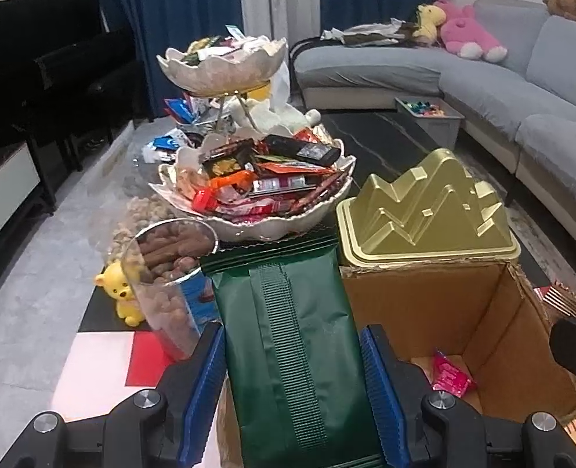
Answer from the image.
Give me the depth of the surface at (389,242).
0.34 m.

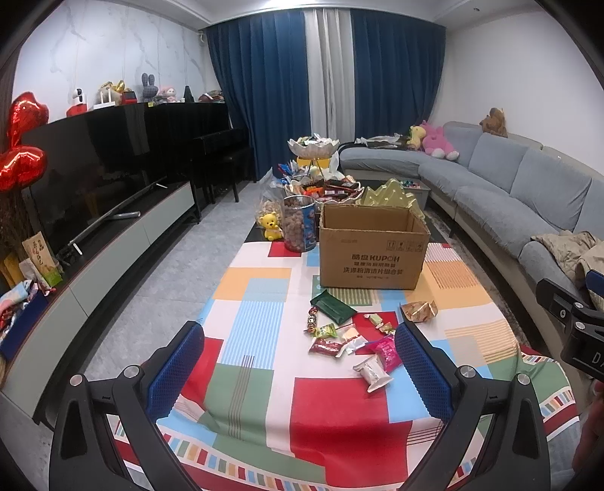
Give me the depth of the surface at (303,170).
1.16 m.

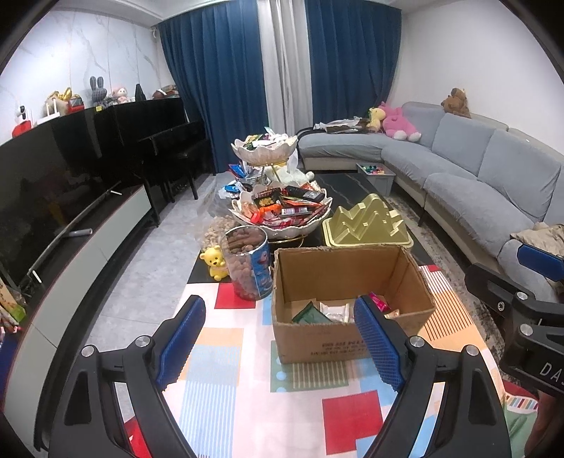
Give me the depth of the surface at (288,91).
2.10 m.

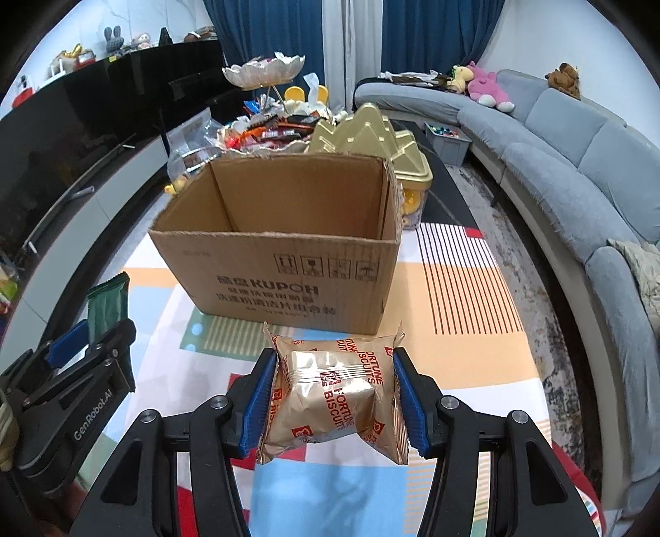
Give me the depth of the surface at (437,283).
0.34 m.

